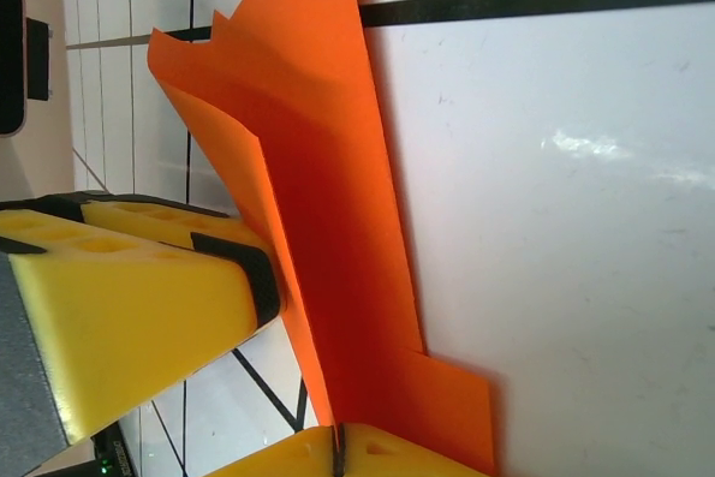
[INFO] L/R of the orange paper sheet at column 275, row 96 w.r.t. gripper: left
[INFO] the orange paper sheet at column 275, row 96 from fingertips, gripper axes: left: 15 mm, up: 60 mm, forward: 53 mm
